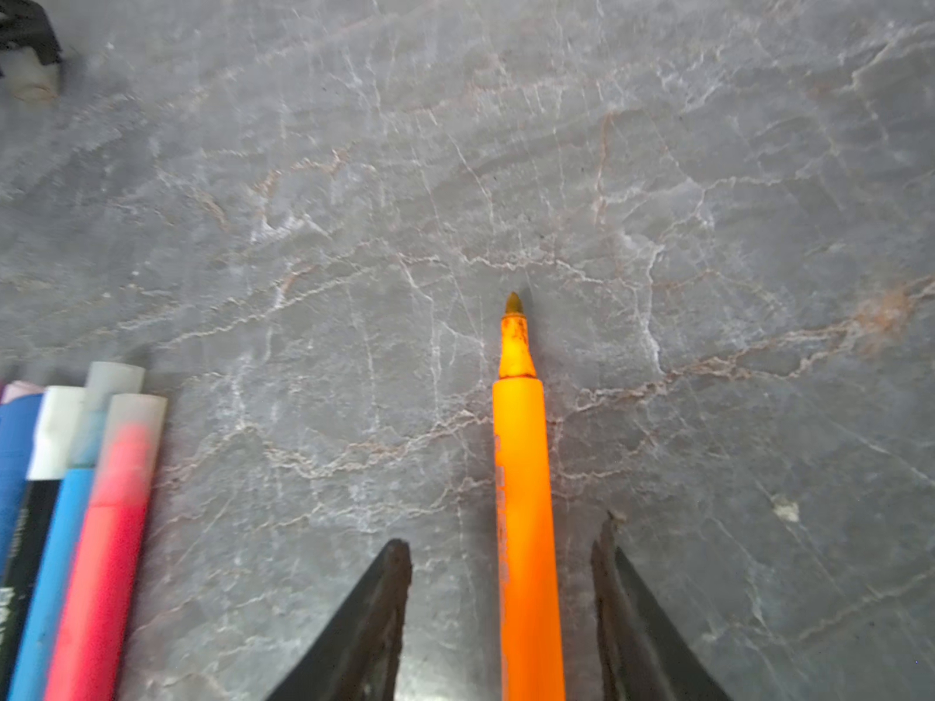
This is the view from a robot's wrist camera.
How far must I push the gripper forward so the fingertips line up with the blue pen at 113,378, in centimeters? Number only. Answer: 6.6
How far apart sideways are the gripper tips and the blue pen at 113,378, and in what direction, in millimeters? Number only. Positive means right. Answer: -147
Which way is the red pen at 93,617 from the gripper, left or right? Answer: left
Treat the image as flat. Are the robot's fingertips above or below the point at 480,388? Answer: below
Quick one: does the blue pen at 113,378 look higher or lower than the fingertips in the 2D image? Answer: higher
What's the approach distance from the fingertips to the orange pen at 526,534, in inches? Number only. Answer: 0.3
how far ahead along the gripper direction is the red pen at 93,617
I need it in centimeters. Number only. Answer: 1.4
